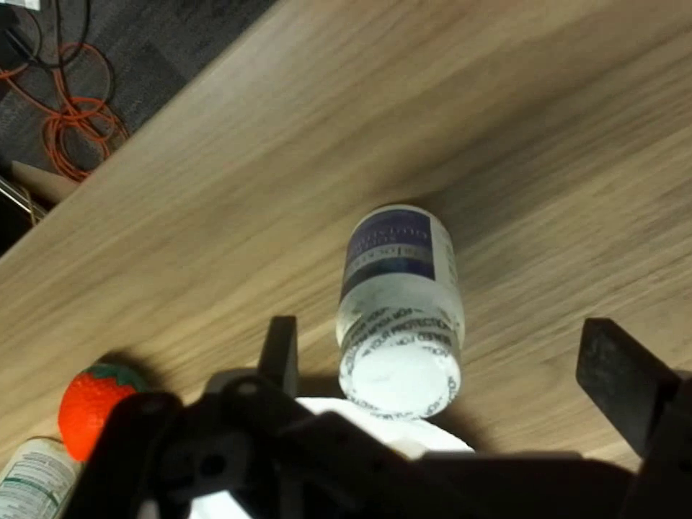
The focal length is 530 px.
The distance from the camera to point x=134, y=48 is 49 inches.
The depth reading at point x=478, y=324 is 10 inches.
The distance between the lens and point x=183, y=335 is 11 inches.
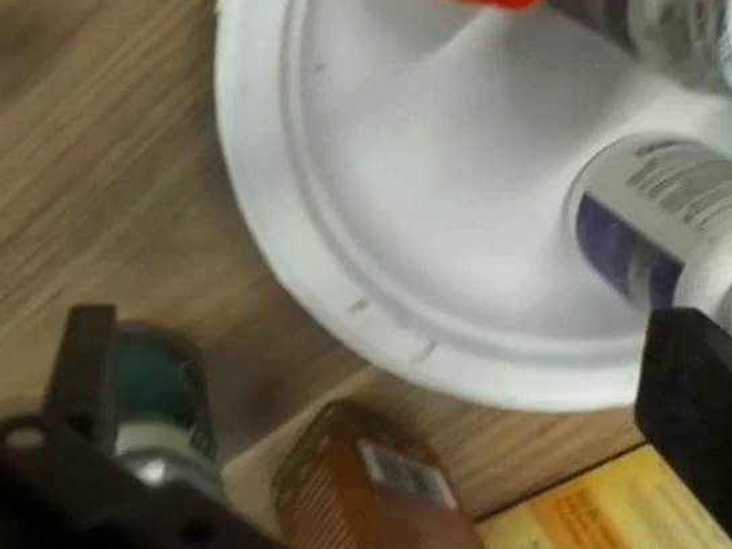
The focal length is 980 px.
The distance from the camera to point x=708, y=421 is 6 inches.
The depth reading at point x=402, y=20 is 10 inches.
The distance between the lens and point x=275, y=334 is 12 inches.
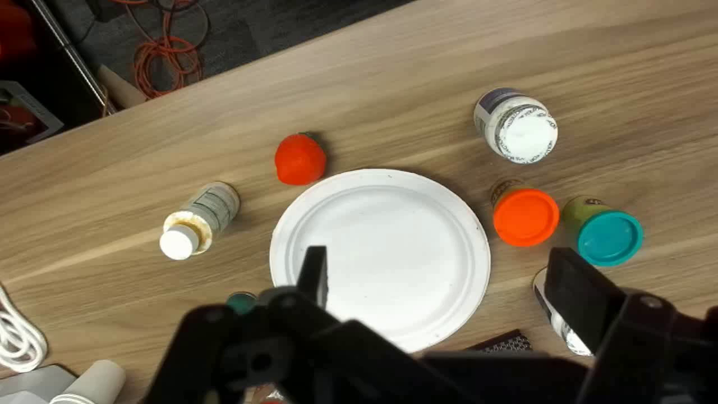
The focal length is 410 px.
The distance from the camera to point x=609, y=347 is 4 inches.
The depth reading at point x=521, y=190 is 13 inches.
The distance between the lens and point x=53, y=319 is 19 inches.
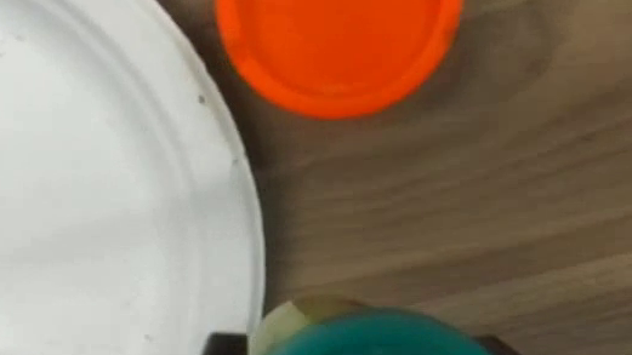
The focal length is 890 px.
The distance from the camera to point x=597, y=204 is 10 inches.
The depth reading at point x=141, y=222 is 10 inches.
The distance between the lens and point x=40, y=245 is 10 inches.
